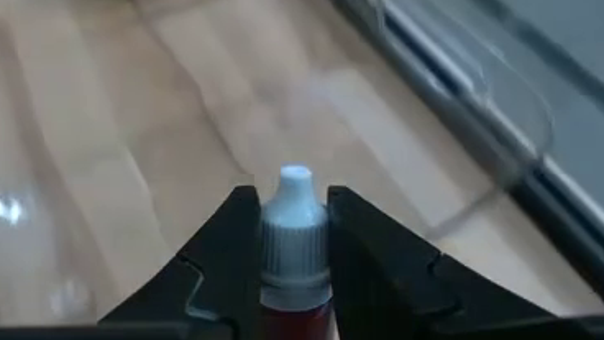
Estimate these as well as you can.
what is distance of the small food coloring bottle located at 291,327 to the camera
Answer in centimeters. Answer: It's about 10.4 cm away.
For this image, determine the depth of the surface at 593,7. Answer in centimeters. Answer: Maybe 176.0 cm.
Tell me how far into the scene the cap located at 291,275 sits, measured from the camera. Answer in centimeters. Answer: The camera is 10.0 cm from the cap located at 291,275.
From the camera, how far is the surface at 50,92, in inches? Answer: 13.1 in from the camera.
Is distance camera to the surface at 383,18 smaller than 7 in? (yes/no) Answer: No
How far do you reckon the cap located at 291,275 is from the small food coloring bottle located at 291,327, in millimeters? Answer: approx 11 mm
